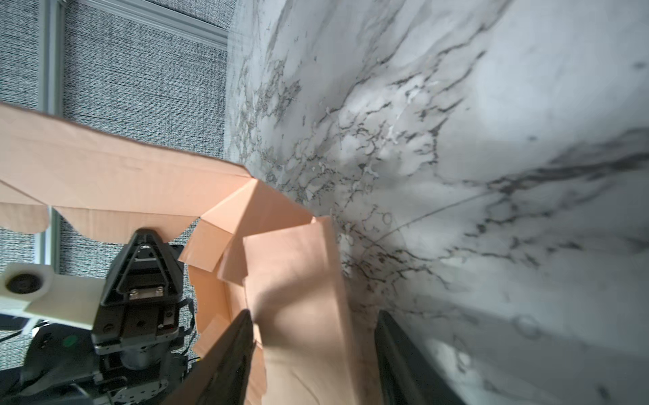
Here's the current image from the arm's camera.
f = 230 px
| fingertip-to-paper box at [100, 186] lateral offset | Left by 134 millimetres. |
| remaining stroke from fingertips to the paper box | 64 millimetres. |
